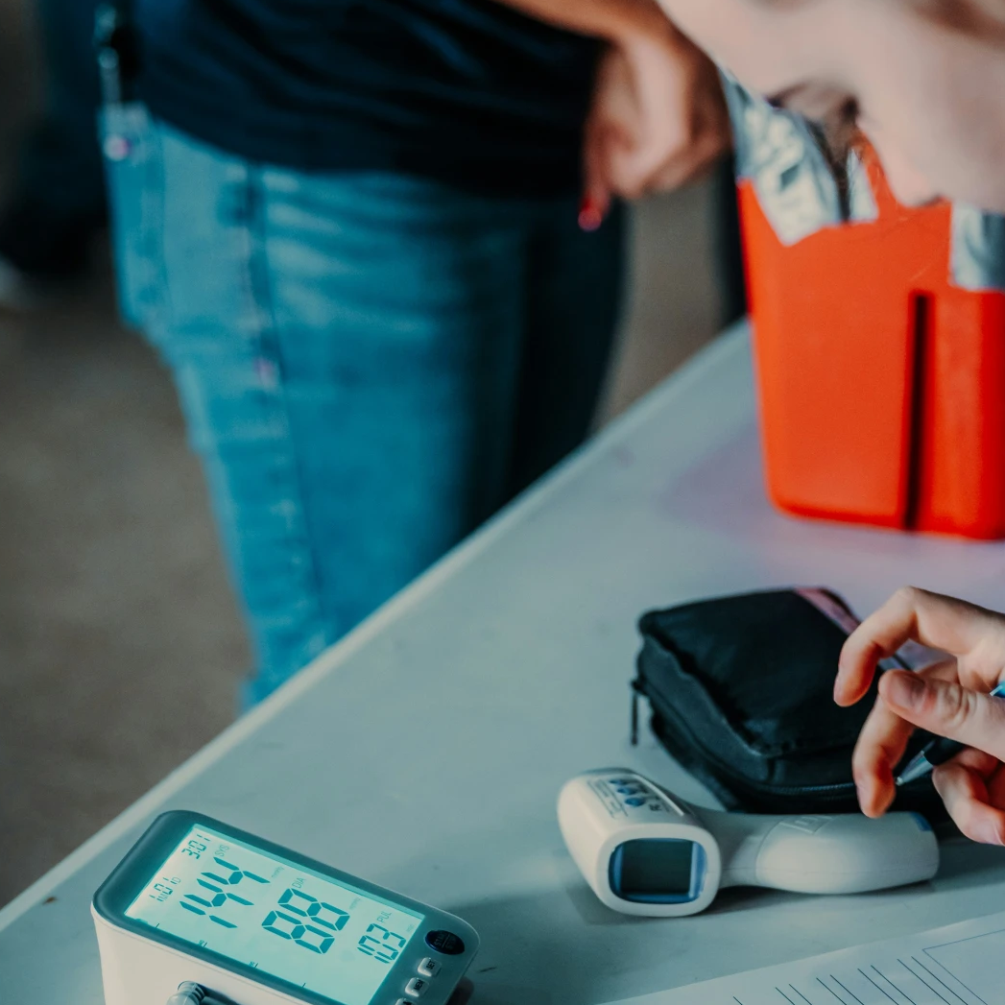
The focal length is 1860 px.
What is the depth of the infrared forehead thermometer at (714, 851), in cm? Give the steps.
Endpoints: (556, 810), (937, 873)
True size ~ 18.3 cm
Size in the image = sqrt((937 - 556)**2 + (873 - 810)**2) = 386 px
Depth = focal length * true size / size in the image = 1860 * 18.3 / 386 = 88.2 cm
